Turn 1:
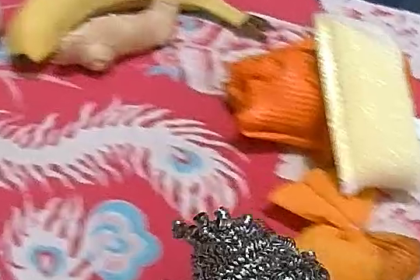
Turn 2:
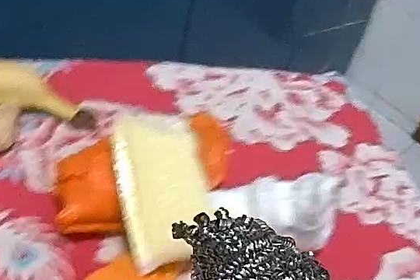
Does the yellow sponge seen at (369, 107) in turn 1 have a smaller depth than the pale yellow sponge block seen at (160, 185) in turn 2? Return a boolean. True
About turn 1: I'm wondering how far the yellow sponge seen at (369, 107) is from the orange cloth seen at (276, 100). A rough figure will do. ~2 in.
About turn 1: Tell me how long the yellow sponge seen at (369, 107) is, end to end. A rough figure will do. ~3 in.
